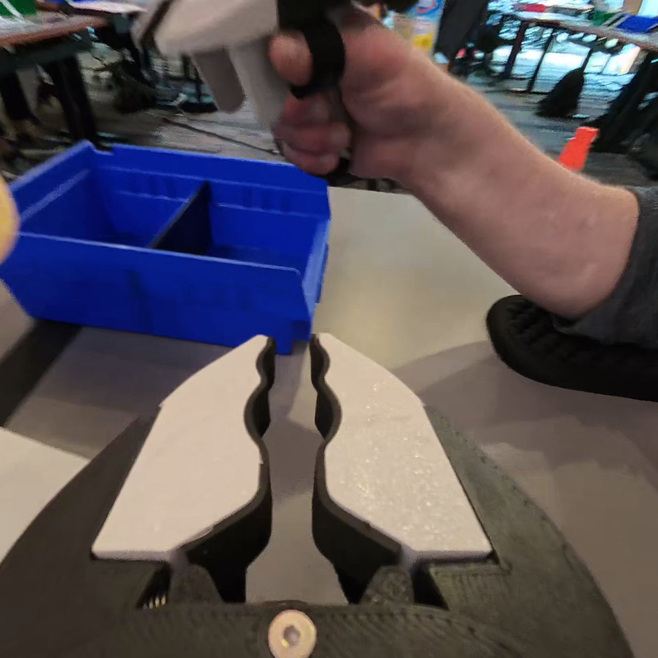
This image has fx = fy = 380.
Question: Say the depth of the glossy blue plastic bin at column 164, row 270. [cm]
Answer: 29.9 cm

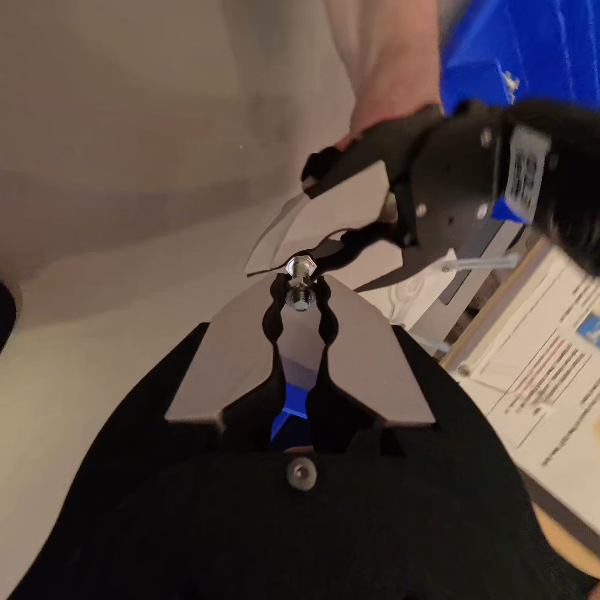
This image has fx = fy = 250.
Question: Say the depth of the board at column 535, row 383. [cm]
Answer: 26.1 cm

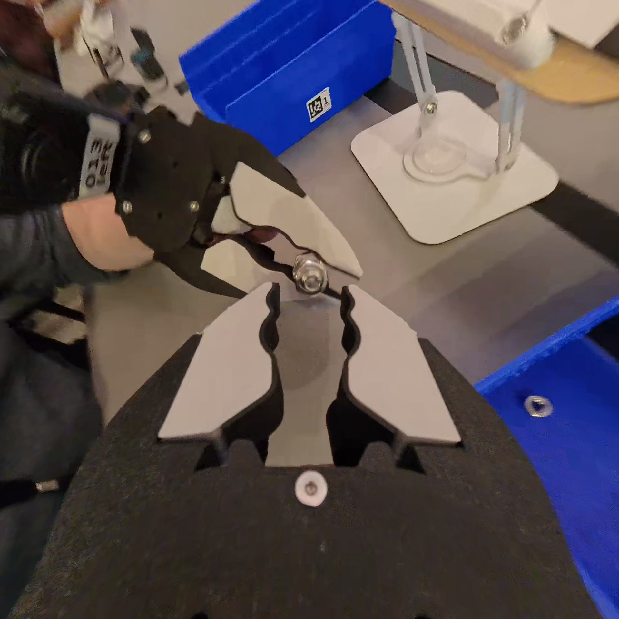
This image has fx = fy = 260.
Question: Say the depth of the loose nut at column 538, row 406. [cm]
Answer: 21.9 cm

